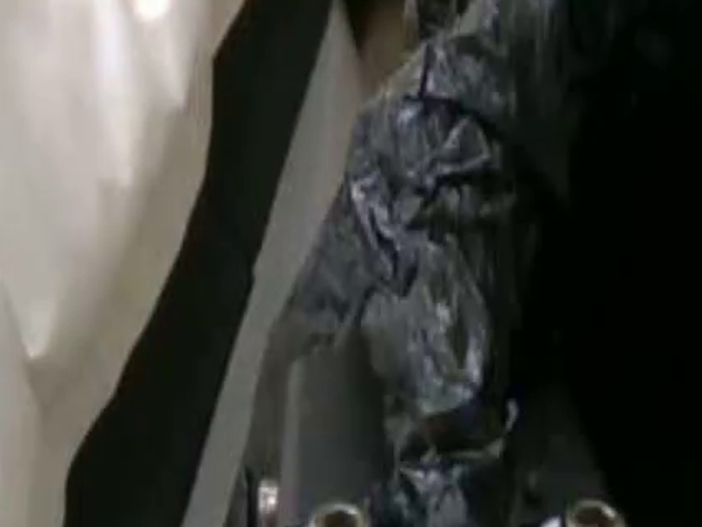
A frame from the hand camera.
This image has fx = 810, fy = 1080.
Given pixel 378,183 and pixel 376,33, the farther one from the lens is pixel 376,33.
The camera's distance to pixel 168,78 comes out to 0.394 m.
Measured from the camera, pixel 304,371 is 0.116 m away.
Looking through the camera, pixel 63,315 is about 0.313 m away.
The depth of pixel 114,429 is 0.398 m.
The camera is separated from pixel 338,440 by 0.108 m.
